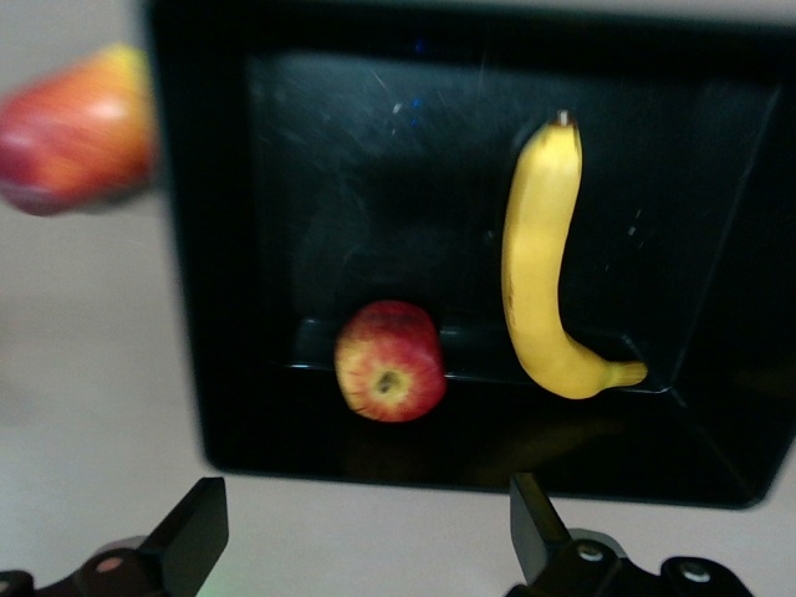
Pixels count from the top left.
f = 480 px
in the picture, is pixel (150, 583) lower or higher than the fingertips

lower

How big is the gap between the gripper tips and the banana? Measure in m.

0.186 meters

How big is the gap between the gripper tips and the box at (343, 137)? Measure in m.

0.206 meters

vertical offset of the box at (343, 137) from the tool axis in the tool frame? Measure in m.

up 0.151 meters

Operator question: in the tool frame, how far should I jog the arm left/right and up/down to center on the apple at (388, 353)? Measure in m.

right 0.002 meters; up 0.022 meters

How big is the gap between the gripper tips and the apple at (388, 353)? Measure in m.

0.123 meters

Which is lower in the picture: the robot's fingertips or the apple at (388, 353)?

the robot's fingertips

